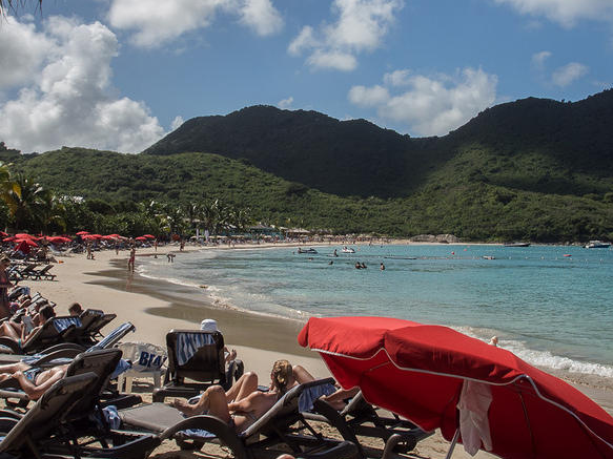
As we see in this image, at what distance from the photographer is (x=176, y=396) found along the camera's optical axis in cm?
629

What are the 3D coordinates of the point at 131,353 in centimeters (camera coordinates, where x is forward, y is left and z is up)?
(765, 200, -142)

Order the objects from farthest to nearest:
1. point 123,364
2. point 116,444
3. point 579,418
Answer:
1. point 123,364
2. point 116,444
3. point 579,418

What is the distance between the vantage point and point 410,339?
2562mm

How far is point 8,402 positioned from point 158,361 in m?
1.73

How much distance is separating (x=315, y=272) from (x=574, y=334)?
93.7 feet

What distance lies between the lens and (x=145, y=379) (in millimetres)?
8257

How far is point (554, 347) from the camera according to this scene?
1534 cm

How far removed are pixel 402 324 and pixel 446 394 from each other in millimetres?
769

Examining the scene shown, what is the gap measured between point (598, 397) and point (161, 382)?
21.3 ft

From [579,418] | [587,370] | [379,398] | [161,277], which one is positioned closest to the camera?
[579,418]

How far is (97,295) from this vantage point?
836 inches

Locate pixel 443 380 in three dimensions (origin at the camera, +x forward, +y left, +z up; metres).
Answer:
(3.39, -0.71, -0.78)

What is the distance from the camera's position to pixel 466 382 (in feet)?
10.0

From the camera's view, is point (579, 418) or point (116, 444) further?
point (116, 444)

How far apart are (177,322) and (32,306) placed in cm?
550

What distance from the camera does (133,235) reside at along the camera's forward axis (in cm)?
8027

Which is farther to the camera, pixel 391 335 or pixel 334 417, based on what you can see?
pixel 334 417

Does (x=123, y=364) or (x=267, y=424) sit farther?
(x=123, y=364)

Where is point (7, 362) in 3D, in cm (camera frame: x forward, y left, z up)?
(721, 321, -143)

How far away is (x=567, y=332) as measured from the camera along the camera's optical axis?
59.7ft

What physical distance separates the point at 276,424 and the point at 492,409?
2016mm

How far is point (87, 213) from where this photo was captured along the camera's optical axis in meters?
73.4
